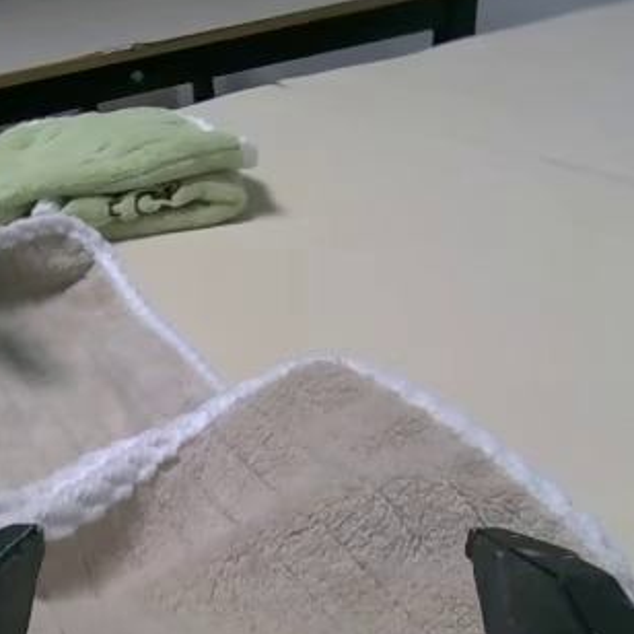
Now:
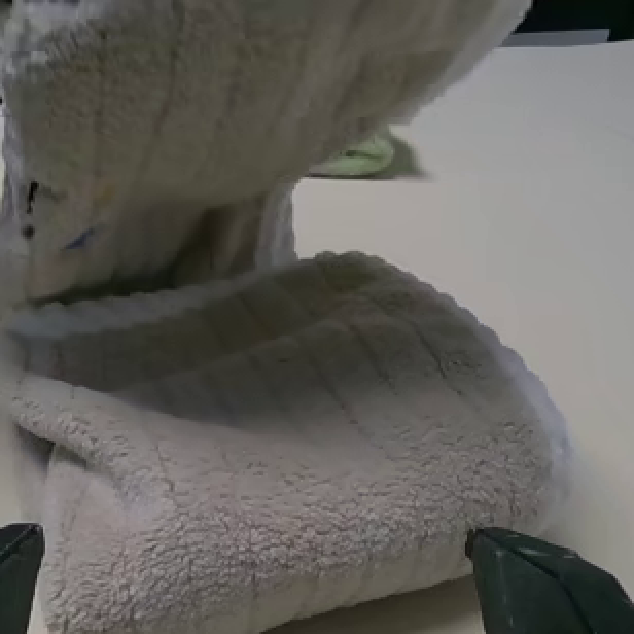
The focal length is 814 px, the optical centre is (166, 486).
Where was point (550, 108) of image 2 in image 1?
[386, 121]
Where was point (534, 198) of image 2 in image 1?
[382, 216]
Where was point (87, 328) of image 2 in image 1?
moved
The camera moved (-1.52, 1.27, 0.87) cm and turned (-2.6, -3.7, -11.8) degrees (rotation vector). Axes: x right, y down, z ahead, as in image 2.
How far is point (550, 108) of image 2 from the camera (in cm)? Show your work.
Same point in image 1: (386, 121)
Lens distortion: too large to triangulate
Depth by eye ≈ 60.2 cm
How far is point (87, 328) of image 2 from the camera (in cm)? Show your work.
Same point in image 1: it moved, so can't triangulate
Depth by eye ≈ 21.0 cm
